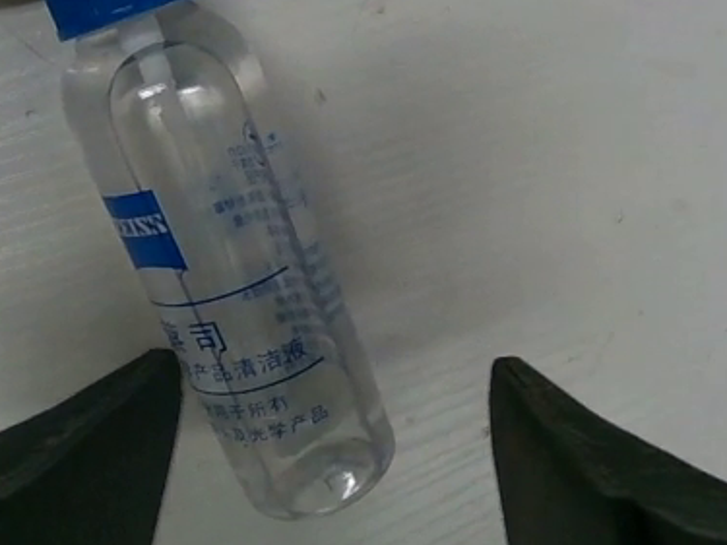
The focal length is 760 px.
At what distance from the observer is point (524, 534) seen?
0.117m

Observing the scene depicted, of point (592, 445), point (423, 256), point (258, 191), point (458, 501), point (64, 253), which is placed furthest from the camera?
point (458, 501)

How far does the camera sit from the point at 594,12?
0.523ft

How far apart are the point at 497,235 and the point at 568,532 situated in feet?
0.279

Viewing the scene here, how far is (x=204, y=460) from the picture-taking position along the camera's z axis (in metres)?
0.159

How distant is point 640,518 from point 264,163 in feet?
0.244

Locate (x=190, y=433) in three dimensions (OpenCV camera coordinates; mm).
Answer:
(-36, 33, 156)

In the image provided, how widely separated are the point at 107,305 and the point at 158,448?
1.14 inches

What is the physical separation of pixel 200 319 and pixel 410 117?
6.1cm

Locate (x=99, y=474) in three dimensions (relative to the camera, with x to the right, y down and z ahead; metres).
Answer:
(-0.037, 0.028, 0.105)

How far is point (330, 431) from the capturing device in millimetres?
131

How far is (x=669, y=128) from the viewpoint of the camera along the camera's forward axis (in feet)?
0.572

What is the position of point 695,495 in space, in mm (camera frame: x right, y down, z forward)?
(35, 24, 80)

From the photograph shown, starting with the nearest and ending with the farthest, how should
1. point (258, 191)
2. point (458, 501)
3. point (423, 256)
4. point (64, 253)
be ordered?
point (258, 191)
point (64, 253)
point (423, 256)
point (458, 501)

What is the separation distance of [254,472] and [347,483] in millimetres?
17

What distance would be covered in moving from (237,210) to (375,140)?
0.148 ft

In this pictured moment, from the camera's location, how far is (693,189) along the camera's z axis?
0.182 meters

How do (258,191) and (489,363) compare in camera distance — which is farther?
(489,363)

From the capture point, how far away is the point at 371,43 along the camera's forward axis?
145 millimetres

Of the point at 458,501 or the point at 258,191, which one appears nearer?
the point at 258,191

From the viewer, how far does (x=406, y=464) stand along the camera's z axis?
17.6 centimetres

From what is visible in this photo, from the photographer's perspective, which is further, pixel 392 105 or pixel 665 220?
pixel 665 220

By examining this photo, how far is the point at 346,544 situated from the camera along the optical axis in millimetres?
177
